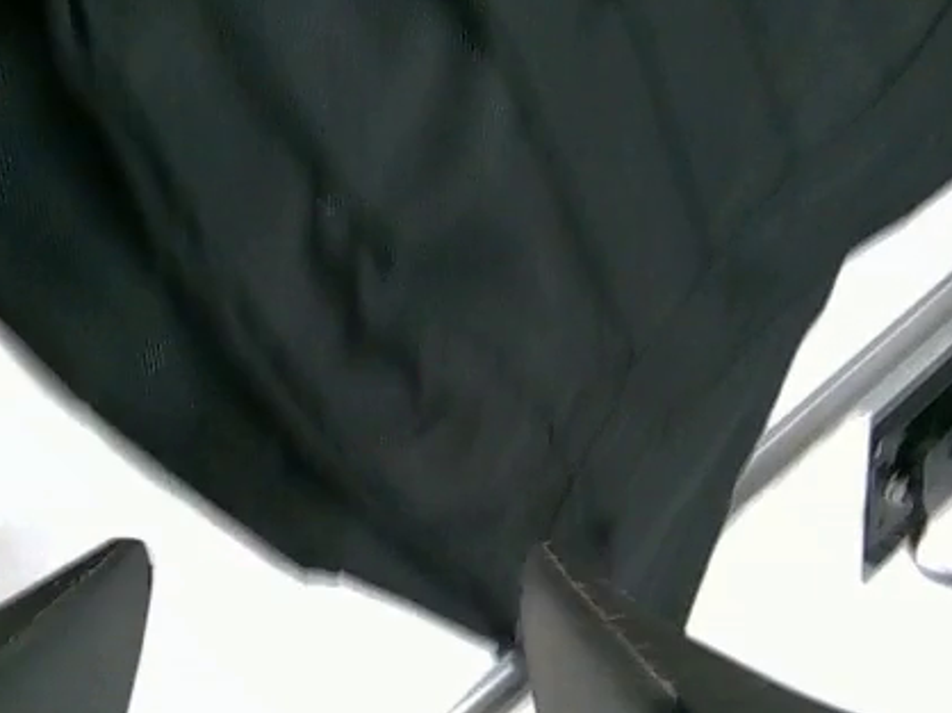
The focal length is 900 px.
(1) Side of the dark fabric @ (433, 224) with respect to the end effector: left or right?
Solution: Right
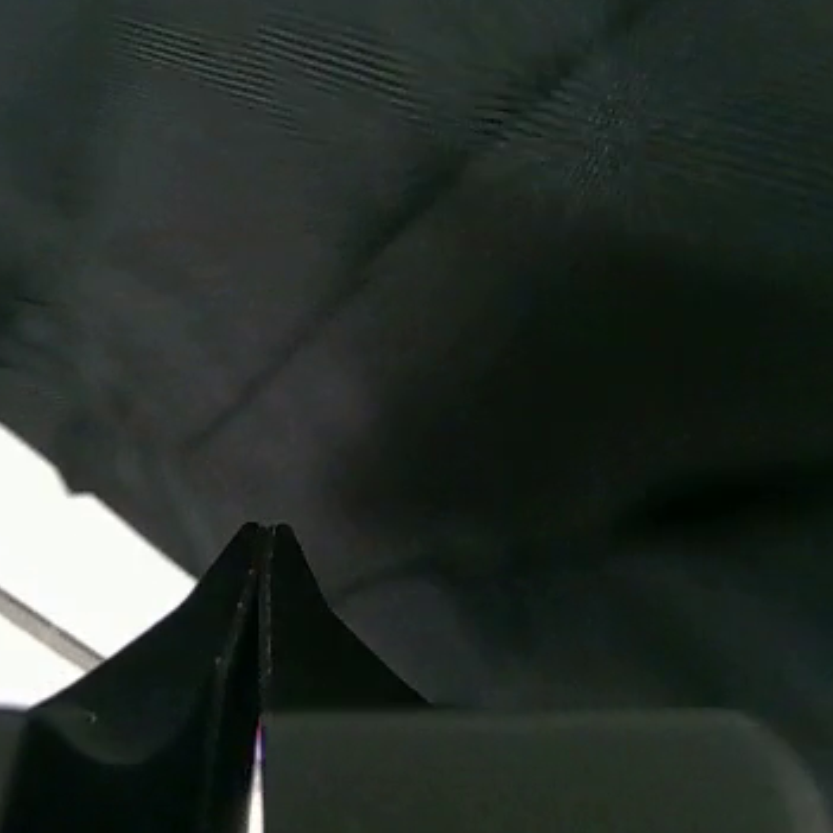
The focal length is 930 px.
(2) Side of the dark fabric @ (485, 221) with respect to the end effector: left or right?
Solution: Right
